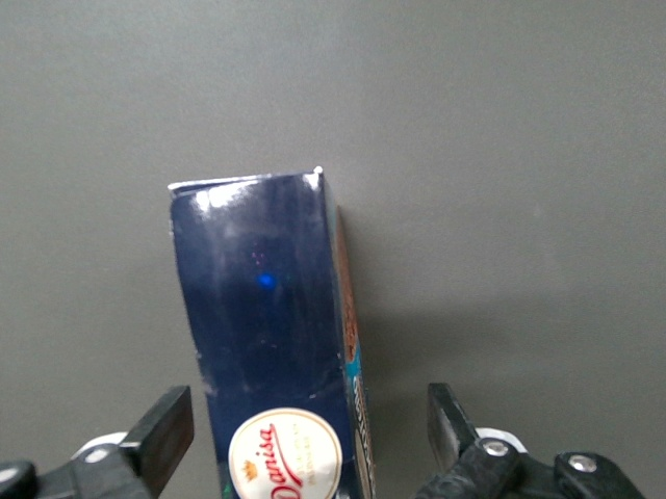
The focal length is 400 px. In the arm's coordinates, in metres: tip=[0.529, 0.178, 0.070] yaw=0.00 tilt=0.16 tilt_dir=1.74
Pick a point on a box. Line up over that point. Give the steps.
Box: at (260, 241)
Where the gripper would land: (305, 384)
Gap right in the image ≈ -0.006 m
Gap up in the image ≈ 0.057 m
Image right, in the arm's axes = (cos(yaw), sin(yaw)) = (cos(0.00), sin(0.00)) = (1.000, 0.000)
Image up, in the arm's axes = (-sin(yaw), cos(yaw)) = (0.000, 1.000)
Move = gap right * image right + gap up * image up = -0.006 * (1.000, 0.000) + 0.057 * (0.000, 1.000) = (-0.006, 0.057) m
Target = tip + move = (0.529, 0.178) + (-0.006, 0.057) = (0.523, 0.235) m
Distance to move = sqrt((-0.006)^2 + 0.057^2) = 0.057 m
Lined up before moving (within 0.02 m)? 0.057 >= 0.02, so no
